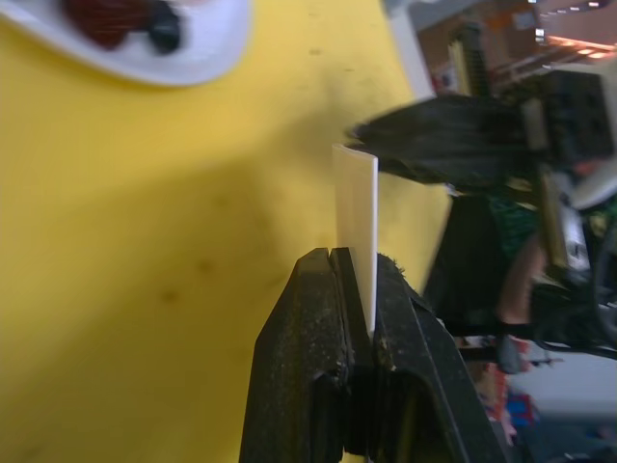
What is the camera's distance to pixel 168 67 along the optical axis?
0.342 ft

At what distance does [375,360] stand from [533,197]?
130mm

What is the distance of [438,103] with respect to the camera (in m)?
0.140

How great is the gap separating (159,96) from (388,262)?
0.275 feet

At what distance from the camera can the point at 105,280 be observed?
0.284 feet

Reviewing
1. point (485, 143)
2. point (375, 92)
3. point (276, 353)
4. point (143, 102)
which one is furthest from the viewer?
point (375, 92)

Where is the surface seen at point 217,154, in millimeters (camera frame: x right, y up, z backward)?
(-31, 26, -127)

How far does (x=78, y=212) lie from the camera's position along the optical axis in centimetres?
8.5

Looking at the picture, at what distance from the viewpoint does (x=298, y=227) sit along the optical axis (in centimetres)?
15.8

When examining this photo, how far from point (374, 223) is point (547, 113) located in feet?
0.395

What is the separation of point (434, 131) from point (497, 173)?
0.036 metres

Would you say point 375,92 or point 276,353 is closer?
point 276,353

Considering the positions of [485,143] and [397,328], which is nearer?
[397,328]

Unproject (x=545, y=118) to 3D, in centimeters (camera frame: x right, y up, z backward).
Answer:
(9.1, 4.4, -14.5)

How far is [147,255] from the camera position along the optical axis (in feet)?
0.318

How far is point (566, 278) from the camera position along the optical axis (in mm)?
147

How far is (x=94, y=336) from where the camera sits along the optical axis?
82 mm

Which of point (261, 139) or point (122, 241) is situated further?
point (261, 139)

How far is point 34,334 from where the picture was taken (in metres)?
0.073

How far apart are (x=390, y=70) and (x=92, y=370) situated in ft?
1.092

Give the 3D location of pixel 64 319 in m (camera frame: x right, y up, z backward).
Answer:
(-0.051, -0.018, -0.078)

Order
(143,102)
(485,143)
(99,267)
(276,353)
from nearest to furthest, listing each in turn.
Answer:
(276,353) → (99,267) → (143,102) → (485,143)
